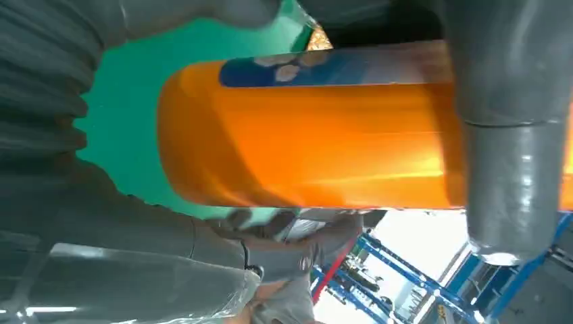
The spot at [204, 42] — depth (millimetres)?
288

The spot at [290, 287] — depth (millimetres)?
1147

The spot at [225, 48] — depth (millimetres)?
316

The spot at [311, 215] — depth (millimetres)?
996

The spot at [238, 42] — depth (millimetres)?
326

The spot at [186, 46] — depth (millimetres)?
274

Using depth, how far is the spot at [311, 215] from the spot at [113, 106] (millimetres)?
818

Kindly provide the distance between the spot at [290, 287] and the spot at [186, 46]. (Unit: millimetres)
1064

